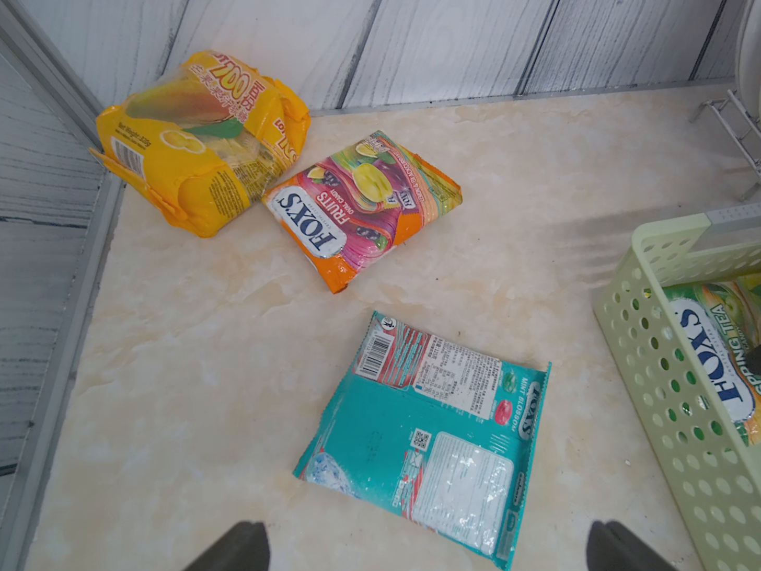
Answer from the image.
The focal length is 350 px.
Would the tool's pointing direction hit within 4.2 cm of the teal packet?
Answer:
no
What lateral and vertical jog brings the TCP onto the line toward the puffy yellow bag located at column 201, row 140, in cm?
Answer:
Go 19.5 cm left and 9.0 cm up.
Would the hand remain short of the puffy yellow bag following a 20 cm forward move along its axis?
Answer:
yes
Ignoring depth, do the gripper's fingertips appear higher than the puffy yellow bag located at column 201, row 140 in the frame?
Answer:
No.
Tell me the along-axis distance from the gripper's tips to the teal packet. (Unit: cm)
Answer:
13.0 cm forward.
